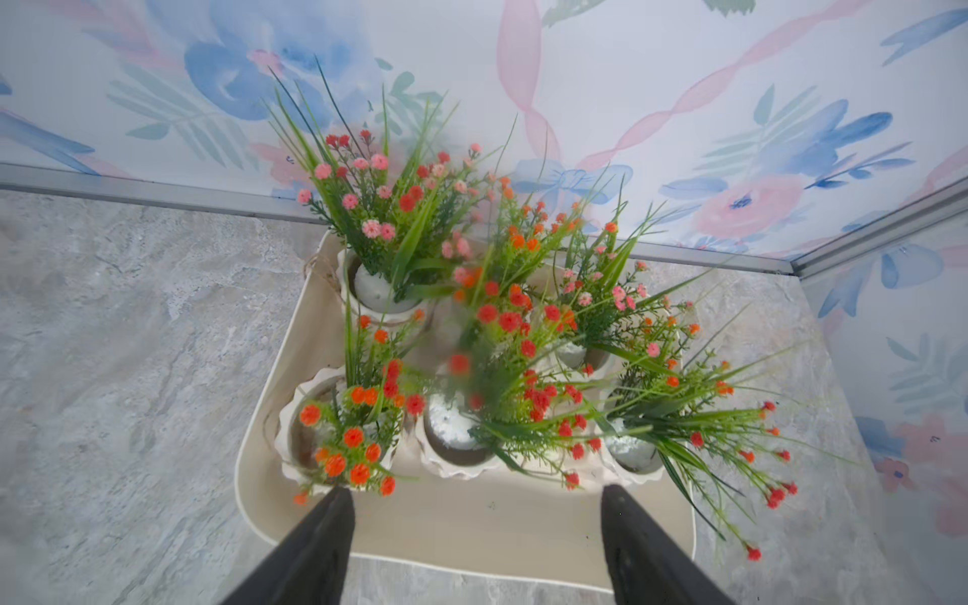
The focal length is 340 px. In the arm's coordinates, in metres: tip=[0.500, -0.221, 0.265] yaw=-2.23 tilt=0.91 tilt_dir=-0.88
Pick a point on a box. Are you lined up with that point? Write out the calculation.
Box: pixel (484, 520)
Spot straight below the gripper: (408, 476)
Offset right in the image ≈ 0.073 m
Offset up in the image ≈ -0.036 m
Image right, in the arm's axes = (cos(yaw), sin(yaw)) = (cos(-2.23), sin(-2.23)) = (-0.612, -0.790)
Image up, in the arm's axes = (-sin(yaw), cos(yaw)) = (0.790, -0.612)
Move = offset right * image right + offset up * image up = 0.073 * (-0.612, -0.790) + (-0.036) * (0.790, -0.612) = (-0.073, -0.036) m
Goal = tip + move = (0.500, -0.221) + (-0.073, -0.036) = (0.427, -0.257) m
Distance to move = sqrt((-0.073)^2 + (-0.036)^2) = 0.081 m
Lined up (within 0.02 m)? 0.081 >= 0.02, so no
